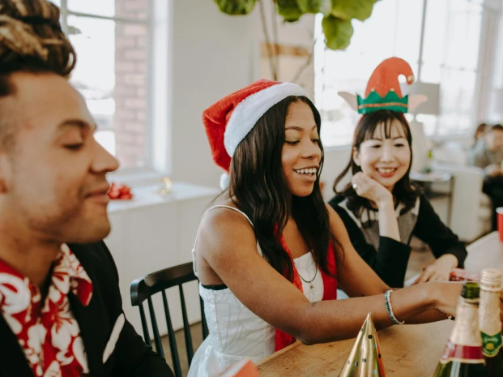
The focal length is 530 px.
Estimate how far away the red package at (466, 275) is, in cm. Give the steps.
Endpoints: (449, 274), (479, 275)
Actual size ≈ 9.0 cm
Size in the image = sqrt((479 - 449)^2 + (275 - 274)^2) = 30 px
Distance from the camera = focal length * actual size / size in the image = 530 * 9.0 / 30 = 159.0 cm
